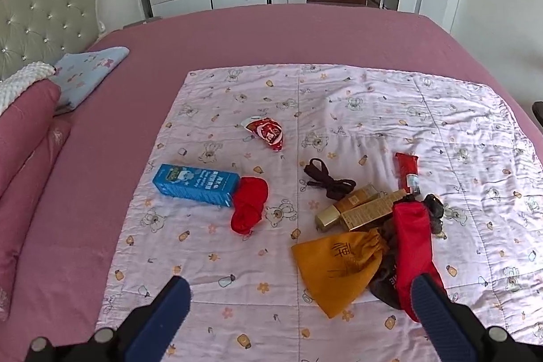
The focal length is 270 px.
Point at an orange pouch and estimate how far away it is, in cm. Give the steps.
Pixel: (341, 268)
Opposite edges: (304, 285), (383, 253)
Size in pixels = sqrt((383 - 304)^2 + (285 - 253)^2) = 85 px
Physical size: about 12.5 cm
Distance from the camera = focal length * physical size / size in pixels = 270 * 12.5 / 85 = 39.7 cm
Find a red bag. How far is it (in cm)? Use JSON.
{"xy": [412, 245], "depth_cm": 36.9}
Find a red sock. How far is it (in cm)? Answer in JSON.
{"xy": [250, 205], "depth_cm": 44.0}
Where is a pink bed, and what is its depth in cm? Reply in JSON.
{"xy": [256, 37], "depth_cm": 93.6}
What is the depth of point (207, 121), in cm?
61.7
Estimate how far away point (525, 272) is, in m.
0.390
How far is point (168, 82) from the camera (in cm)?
75.0
